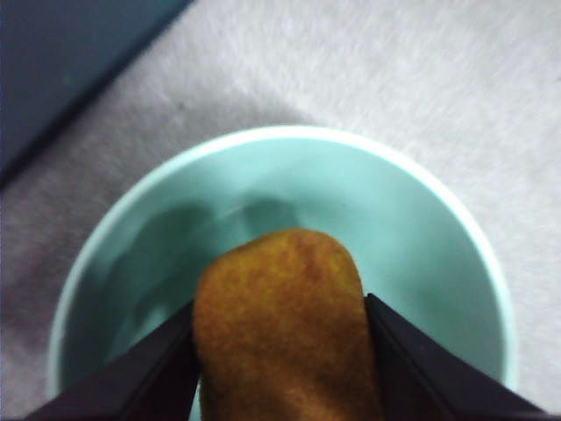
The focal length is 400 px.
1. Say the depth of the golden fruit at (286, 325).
approximately 9.1 centimetres
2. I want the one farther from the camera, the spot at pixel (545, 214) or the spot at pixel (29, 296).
the spot at pixel (545, 214)
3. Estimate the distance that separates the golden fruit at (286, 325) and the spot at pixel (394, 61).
approximately 13.8 centimetres
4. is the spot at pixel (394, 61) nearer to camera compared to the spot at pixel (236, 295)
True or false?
false
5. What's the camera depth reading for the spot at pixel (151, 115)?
approximately 16.0 centimetres
